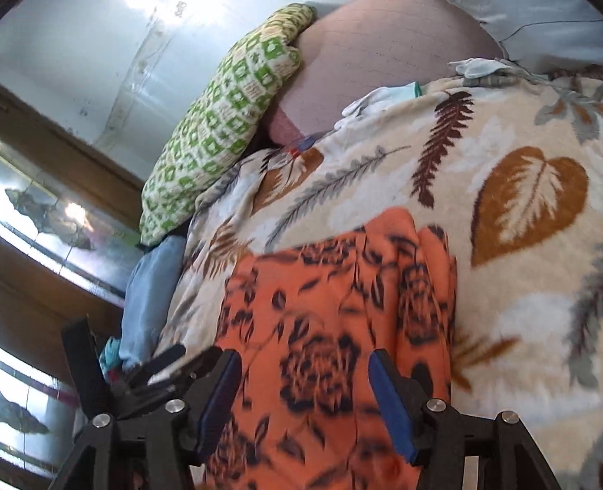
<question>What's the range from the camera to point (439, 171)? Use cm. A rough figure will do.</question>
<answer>It's 27 cm away.</answer>
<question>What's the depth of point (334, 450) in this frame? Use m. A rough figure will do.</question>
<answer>Approximately 0.14 m.</answer>
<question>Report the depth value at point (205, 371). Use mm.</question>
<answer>I'd estimate 192 mm.</answer>
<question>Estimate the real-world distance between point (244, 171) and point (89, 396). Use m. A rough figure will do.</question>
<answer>About 0.53 m, straight-line.</answer>
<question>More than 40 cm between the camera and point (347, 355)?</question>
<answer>No</answer>
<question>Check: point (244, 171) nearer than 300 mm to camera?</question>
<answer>No</answer>
